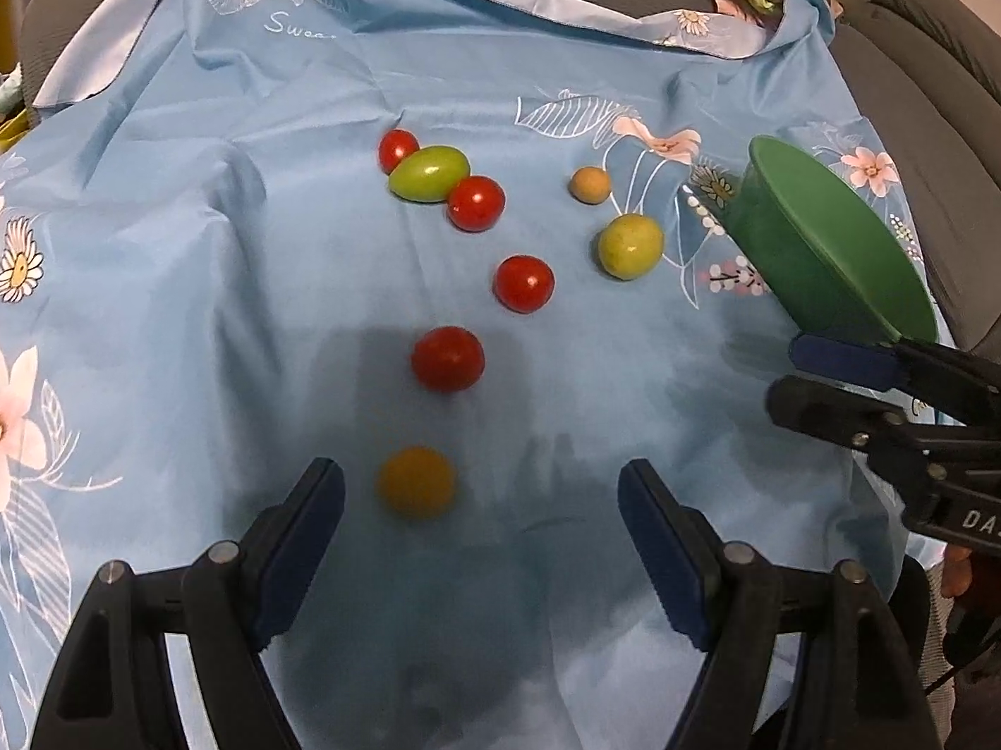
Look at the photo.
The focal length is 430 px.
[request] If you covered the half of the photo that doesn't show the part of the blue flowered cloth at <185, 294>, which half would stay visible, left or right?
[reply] left
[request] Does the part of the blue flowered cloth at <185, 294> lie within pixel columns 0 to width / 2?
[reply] yes
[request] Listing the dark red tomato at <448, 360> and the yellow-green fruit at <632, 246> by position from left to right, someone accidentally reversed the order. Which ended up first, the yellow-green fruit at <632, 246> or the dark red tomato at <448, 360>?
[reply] the yellow-green fruit
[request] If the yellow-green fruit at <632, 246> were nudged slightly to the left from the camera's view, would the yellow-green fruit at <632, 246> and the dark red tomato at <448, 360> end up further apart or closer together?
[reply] closer together
